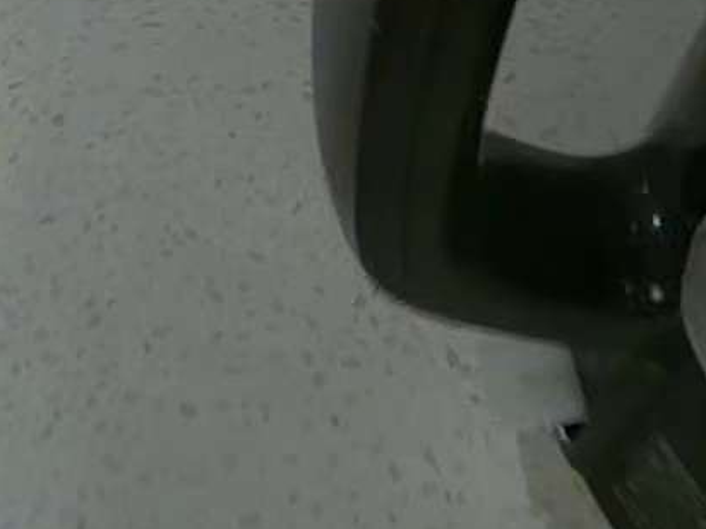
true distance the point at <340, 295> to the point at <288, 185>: 3 centimeters.
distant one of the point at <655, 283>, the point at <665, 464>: The point at <665, 464>.
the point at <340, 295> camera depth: 27 centimeters.
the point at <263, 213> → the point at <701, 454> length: 13 centimeters.
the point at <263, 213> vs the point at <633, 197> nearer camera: The point at <633, 197>.
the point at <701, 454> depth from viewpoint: 20 centimeters.
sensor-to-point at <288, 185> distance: 29 centimeters.
